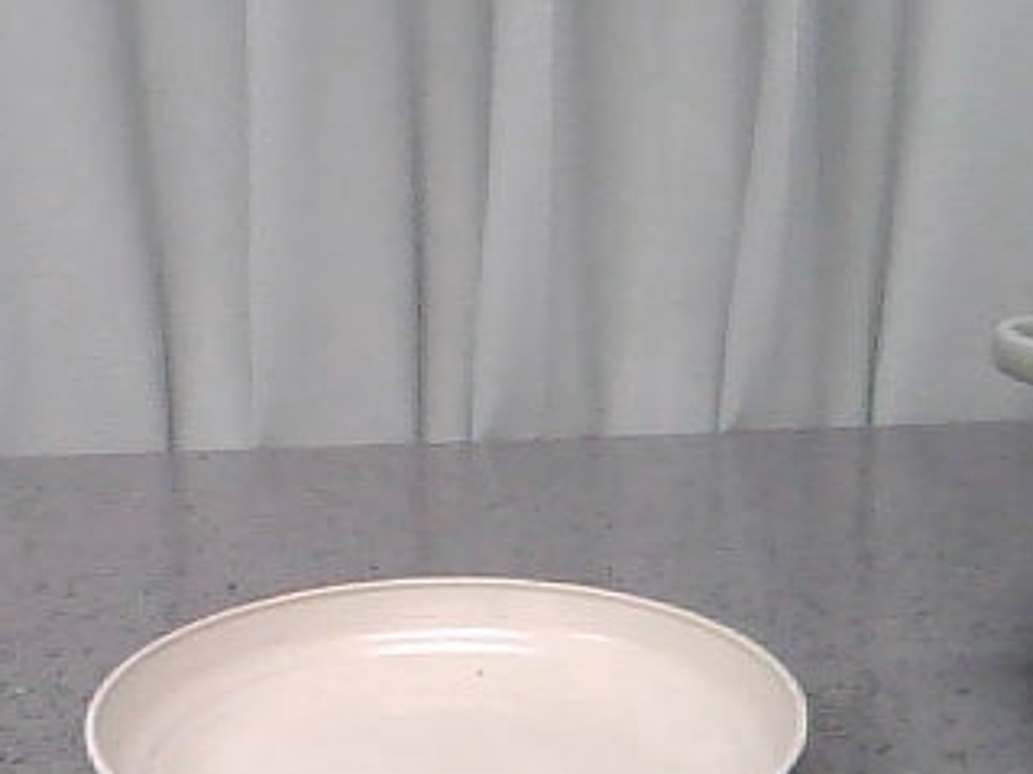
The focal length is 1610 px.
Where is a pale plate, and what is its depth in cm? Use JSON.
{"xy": [276, 727], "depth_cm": 47.2}
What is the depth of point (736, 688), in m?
0.468
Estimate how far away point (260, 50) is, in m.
0.762
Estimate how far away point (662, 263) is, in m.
0.832
